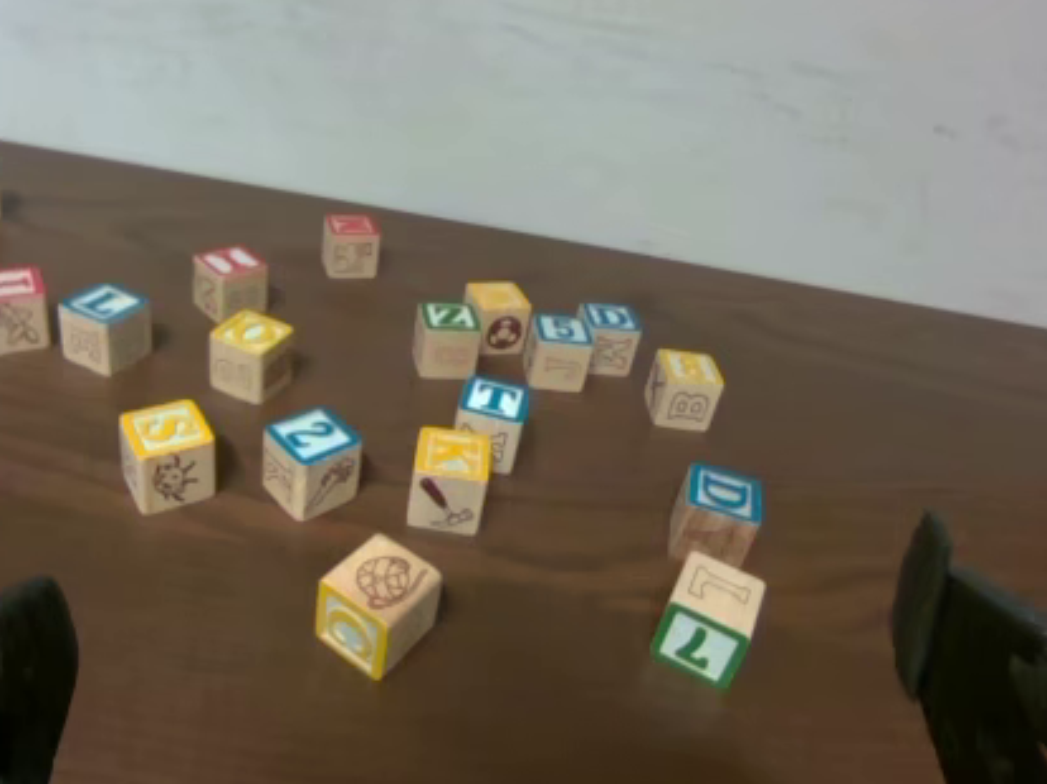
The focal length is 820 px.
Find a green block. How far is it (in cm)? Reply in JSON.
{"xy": [699, 646], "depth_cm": 29.3}
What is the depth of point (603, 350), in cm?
45.6
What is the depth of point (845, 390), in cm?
50.3
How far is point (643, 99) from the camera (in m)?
0.57
